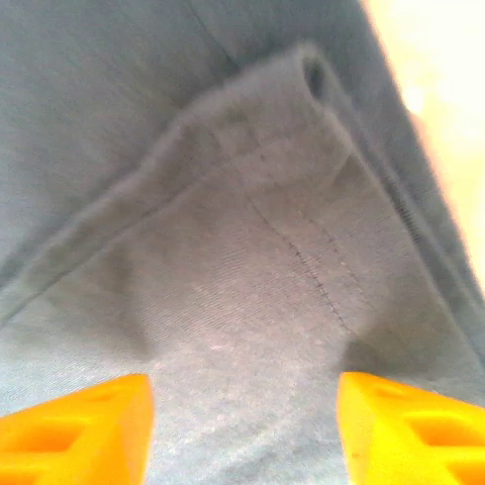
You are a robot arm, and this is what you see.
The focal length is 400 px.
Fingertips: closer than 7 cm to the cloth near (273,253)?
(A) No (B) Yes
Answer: B
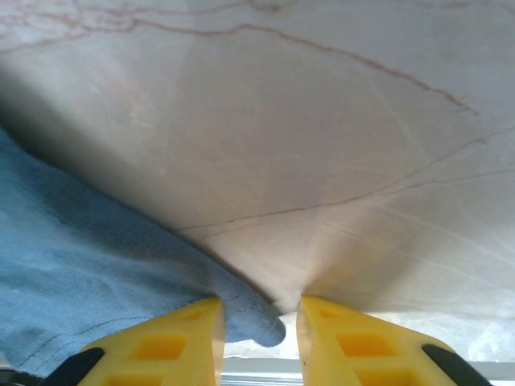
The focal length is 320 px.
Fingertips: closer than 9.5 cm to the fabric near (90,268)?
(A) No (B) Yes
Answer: B
